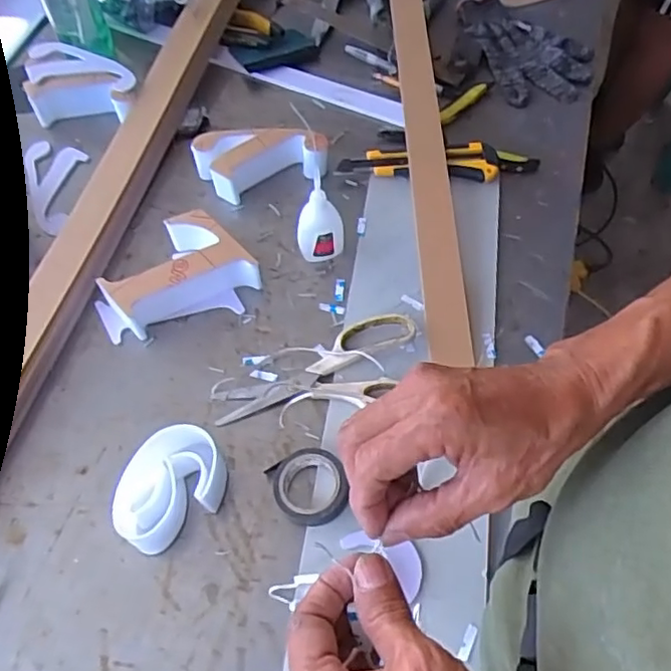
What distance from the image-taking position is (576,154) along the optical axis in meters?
0.680

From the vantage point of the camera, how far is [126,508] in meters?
0.449

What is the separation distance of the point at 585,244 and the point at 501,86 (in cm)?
89.5

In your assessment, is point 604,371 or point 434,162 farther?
point 434,162

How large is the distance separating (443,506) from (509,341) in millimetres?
299

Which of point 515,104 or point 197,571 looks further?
point 515,104

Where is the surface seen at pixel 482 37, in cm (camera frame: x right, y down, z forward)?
(18.3, -37.0, 76.5)

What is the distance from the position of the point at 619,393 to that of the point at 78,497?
41.2 cm

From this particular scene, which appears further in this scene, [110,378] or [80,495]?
[110,378]

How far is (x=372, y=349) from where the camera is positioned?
1.772ft

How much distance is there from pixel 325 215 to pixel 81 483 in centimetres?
31.4

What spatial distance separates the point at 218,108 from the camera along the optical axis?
0.724m

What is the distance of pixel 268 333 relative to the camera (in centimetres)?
57.1

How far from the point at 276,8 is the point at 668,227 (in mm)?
1173

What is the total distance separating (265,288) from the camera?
59.7cm

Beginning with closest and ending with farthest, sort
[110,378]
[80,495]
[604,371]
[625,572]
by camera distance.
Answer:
[625,572]
[604,371]
[80,495]
[110,378]

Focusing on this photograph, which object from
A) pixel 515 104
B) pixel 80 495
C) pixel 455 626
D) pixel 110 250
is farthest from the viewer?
pixel 515 104

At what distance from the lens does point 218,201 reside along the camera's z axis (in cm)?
65.3

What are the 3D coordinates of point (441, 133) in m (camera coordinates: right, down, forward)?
(0.116, -0.221, 0.673)

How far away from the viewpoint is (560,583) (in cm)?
29.8

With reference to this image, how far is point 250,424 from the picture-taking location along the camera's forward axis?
20.70 inches

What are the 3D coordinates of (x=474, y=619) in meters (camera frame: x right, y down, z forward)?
(0.100, 0.205, 0.445)

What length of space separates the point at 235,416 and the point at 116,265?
210mm
